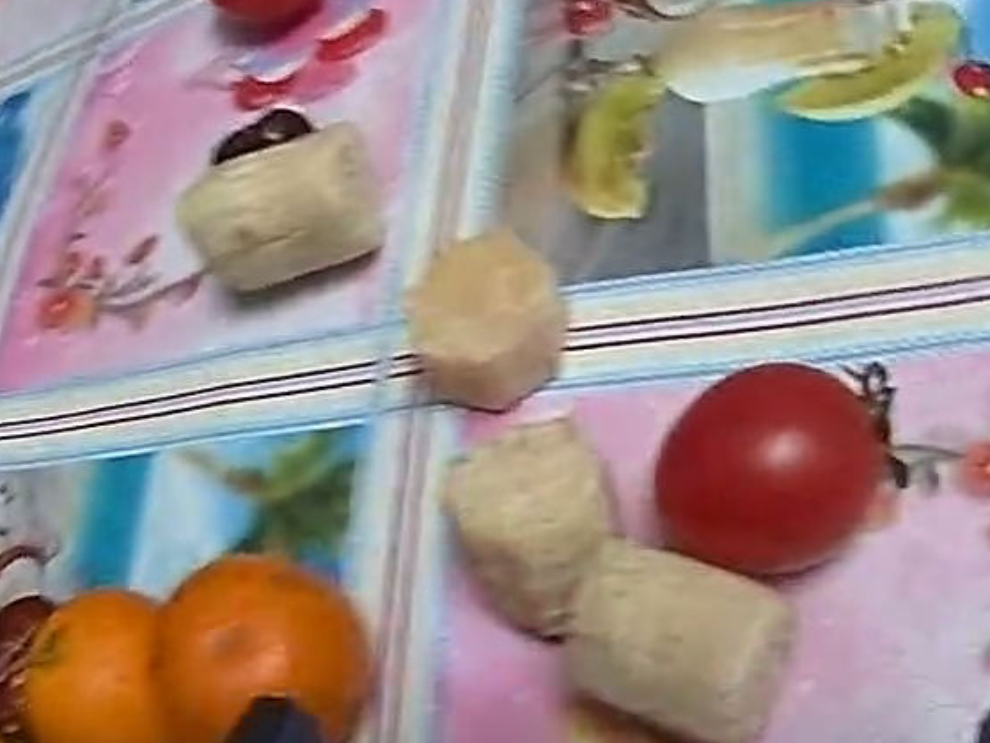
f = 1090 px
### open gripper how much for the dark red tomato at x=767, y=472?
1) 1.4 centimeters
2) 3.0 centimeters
2

